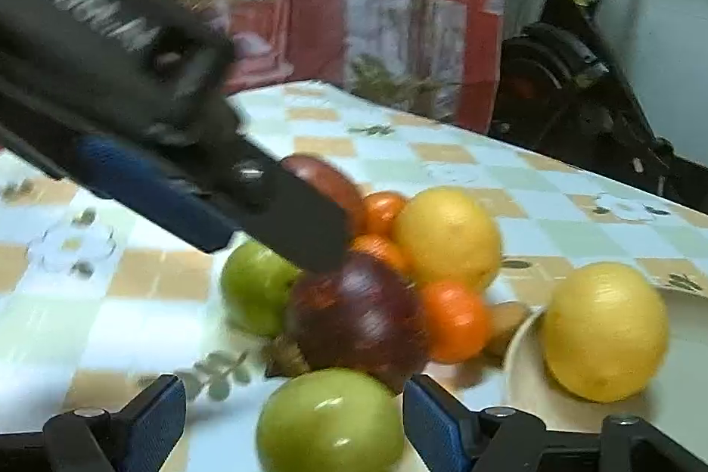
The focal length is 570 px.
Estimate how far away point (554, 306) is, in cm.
21.3
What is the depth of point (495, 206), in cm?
39.8
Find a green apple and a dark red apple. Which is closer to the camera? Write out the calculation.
Green apple: pixel (330, 429), depth: about 14.3 cm
Dark red apple: pixel (359, 316), depth: about 18.6 cm
Depths: 14.3 < 18.6
Closer: green apple
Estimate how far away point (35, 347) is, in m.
0.239
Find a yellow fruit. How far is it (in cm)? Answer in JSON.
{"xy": [607, 320], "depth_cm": 19.1}
